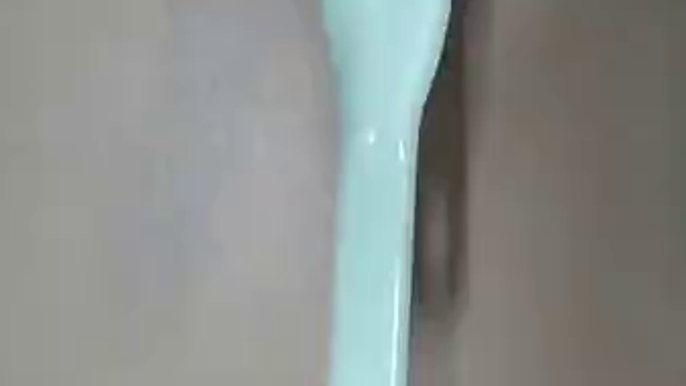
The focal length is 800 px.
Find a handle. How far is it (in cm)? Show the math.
Position in the image: (376, 178)
Endpoints: (334, 334), (407, 338)
Size in the image = √((407 - 334)² + (338 - 334)²) = 73 px
Real size ≈ 2.2 cm
Depth = focal length · real size / size in the image = 800 · 2.2 / 73 = 24.1 cm
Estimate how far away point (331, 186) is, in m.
0.279
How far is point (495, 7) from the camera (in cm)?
25.8
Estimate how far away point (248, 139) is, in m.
0.275
